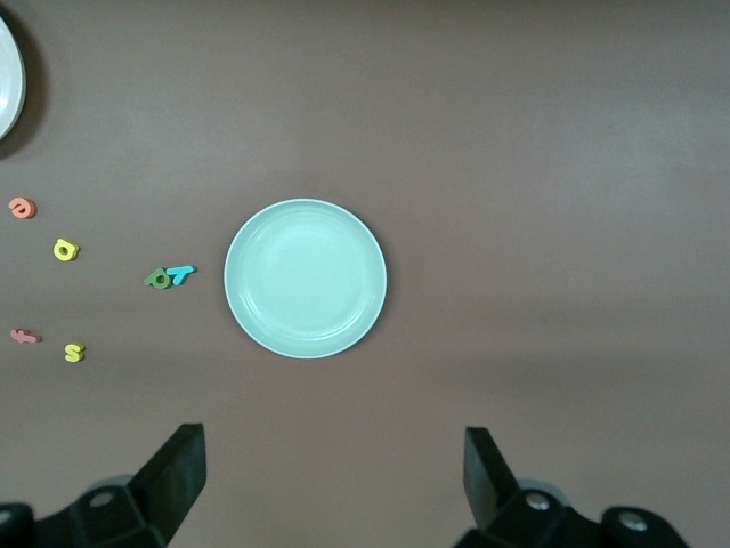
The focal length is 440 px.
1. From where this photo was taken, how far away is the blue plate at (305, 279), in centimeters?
The camera is 55.9 centimeters from the blue plate at (305, 279).
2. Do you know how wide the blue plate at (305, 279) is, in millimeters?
Around 198 millimeters across.
